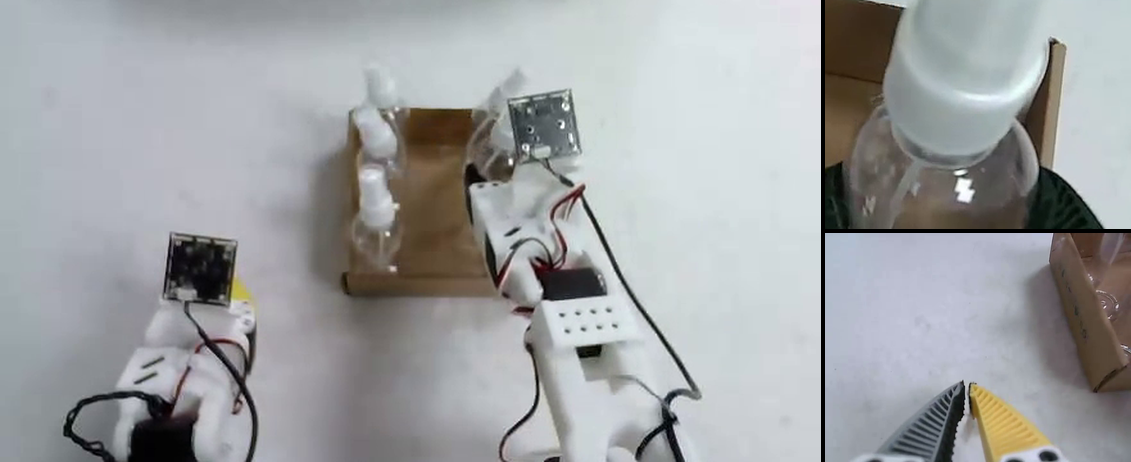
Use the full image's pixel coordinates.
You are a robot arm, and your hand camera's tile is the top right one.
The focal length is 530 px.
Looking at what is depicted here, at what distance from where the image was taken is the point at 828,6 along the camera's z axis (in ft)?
0.697

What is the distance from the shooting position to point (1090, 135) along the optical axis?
0.791ft

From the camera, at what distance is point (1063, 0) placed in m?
0.281

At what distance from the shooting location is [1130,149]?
0.240m

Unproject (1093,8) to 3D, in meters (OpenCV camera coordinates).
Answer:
(0.060, -0.055, 0.280)

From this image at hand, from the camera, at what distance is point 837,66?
0.795 feet

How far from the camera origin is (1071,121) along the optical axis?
9.60 inches

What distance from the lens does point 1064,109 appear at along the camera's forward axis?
0.247 metres

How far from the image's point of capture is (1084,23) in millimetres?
274

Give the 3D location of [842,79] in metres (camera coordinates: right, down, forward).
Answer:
(-0.064, -0.017, 0.248)

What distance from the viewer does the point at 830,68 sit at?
24.5 cm
